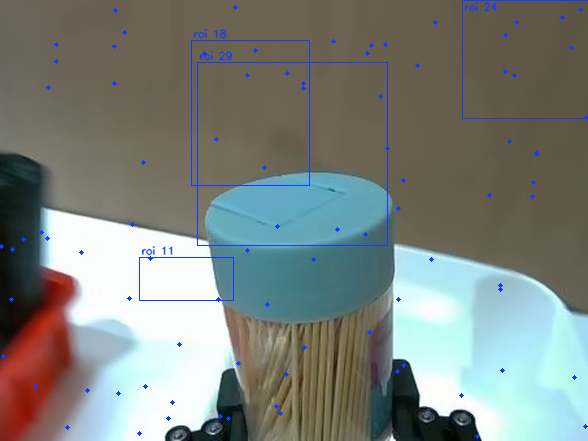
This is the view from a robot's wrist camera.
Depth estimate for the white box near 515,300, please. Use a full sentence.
From the look of it, the white box near 515,300 is 35.6 centimetres from the camera.
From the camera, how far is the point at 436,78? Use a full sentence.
Looking through the camera, the point at 436,78 is about 40.7 centimetres away.
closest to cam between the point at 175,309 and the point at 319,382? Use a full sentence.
Measured from the camera, the closer of the point at 175,309 and the point at 319,382 is the point at 319,382.
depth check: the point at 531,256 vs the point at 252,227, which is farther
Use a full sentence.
Between the point at 531,256 and the point at 252,227, the more distant from the lens is the point at 531,256.
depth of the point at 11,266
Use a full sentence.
The point at 11,266 lies at roughly 30.7 centimetres from the camera.
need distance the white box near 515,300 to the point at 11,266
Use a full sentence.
The distance from the white box near 515,300 to the point at 11,266 is 33.1 centimetres.
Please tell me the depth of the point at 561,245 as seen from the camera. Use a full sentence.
The distance from the camera to the point at 561,245 is 47.3 centimetres.
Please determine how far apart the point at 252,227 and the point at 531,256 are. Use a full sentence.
The segment joining the point at 252,227 and the point at 531,256 has a length of 44.2 centimetres.
